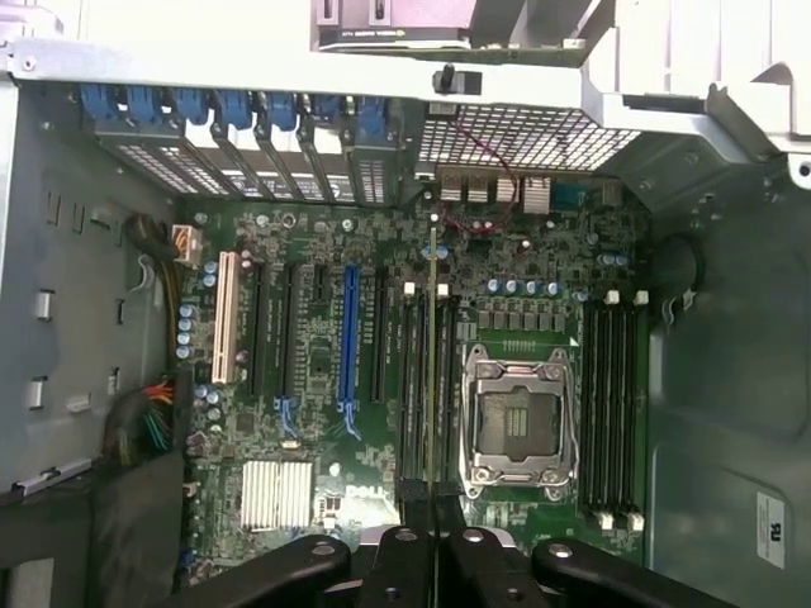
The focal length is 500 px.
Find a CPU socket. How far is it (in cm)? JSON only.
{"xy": [516, 421], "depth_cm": 33.6}
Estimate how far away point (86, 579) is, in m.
0.215
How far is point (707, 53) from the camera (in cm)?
38.3
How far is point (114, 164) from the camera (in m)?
0.261
